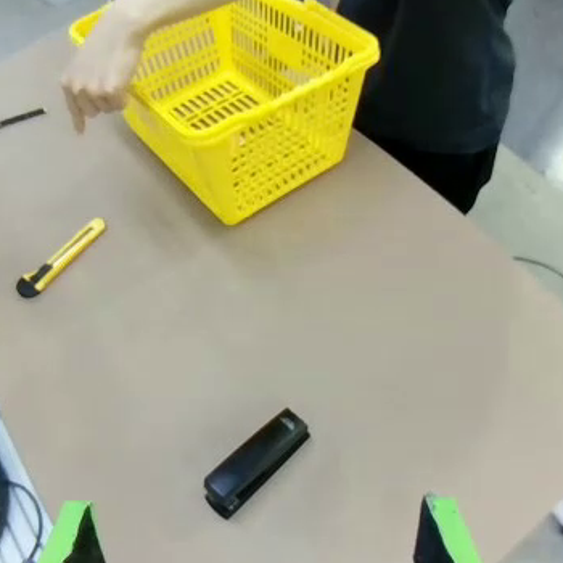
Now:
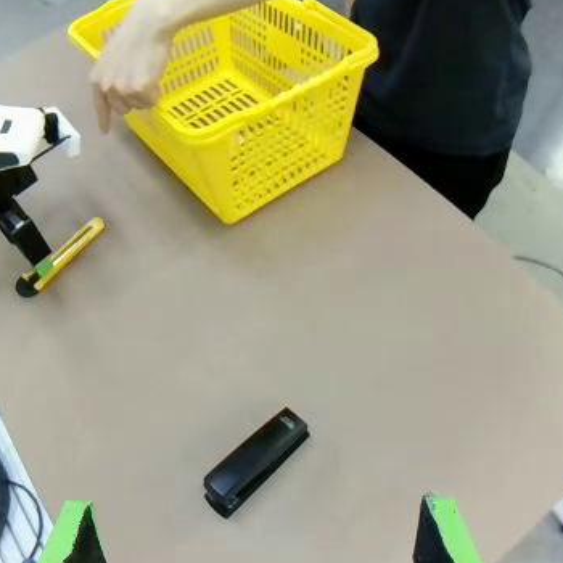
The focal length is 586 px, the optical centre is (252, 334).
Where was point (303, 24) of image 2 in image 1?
[304, 26]
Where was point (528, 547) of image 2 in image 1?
[528, 548]
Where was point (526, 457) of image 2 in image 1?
[526, 458]
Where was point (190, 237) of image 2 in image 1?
[191, 238]
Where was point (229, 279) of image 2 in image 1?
[229, 279]
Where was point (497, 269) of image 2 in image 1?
[498, 270]
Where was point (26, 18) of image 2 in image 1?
[27, 18]
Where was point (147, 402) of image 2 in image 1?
[147, 403]
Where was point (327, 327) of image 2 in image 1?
[327, 328]
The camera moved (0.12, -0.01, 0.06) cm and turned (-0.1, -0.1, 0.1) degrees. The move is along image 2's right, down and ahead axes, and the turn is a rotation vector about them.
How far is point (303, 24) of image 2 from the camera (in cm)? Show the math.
Same point in image 1: (304, 26)
Lens distortion: too large to triangulate
Depth by eye ≈ 66.5 cm
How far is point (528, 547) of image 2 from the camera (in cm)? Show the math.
Same point in image 1: (528, 548)
Lens distortion: too large to triangulate
Depth by eye ≈ 126.7 cm
